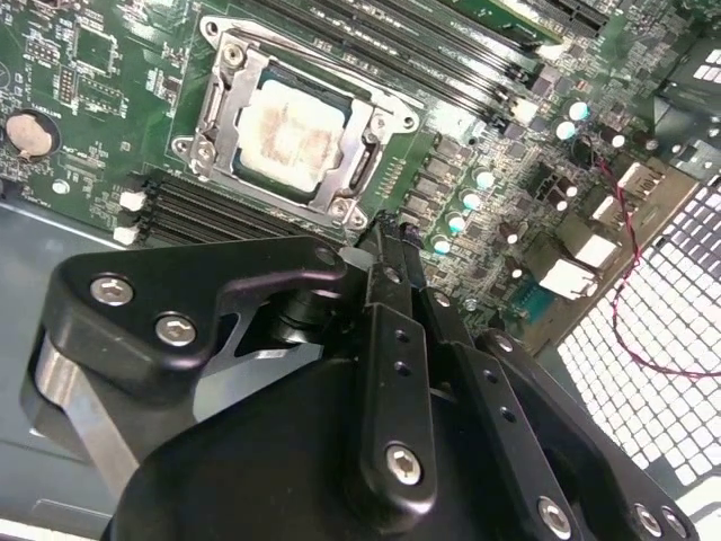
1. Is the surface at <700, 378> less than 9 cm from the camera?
No
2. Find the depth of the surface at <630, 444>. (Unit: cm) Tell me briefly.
The surface at <630, 444> sits about 17.2 cm away.
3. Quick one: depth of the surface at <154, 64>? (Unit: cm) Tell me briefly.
Looks like 19.6 cm.
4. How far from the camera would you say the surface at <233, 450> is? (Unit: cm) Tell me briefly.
Somewhere near 6.1 cm.
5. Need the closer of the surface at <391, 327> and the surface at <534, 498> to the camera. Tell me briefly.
The surface at <534, 498>.
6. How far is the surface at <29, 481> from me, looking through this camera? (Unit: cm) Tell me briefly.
Estimated at 13.4 cm.
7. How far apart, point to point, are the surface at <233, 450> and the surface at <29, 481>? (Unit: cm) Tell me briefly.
My estimate is 11.8 cm.
